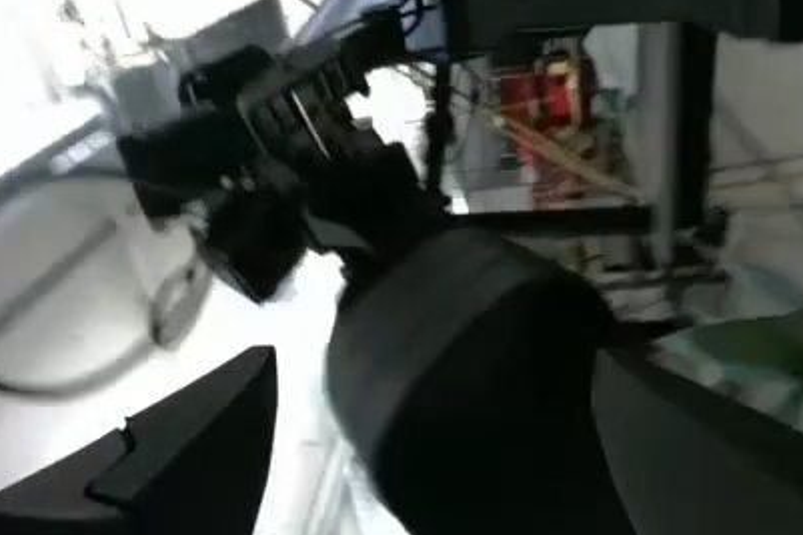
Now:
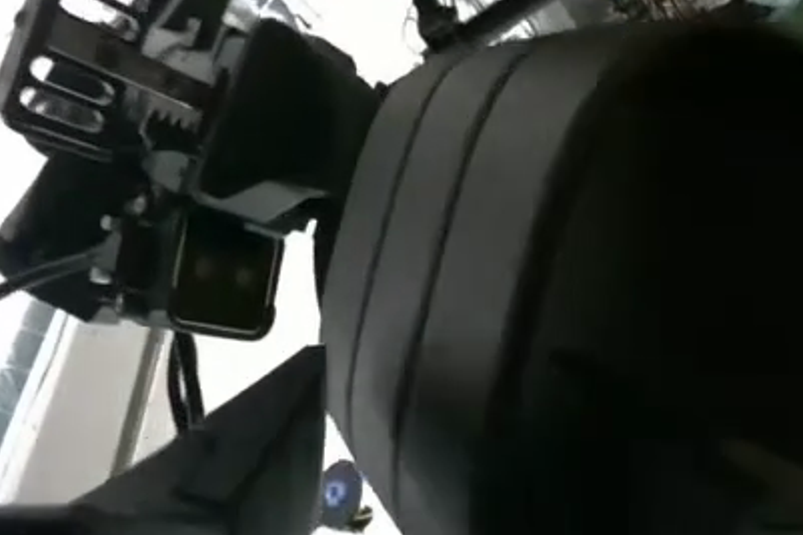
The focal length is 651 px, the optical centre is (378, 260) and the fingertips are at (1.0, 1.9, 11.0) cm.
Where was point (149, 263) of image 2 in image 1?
[231, 219]
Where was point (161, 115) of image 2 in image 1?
[309, 150]
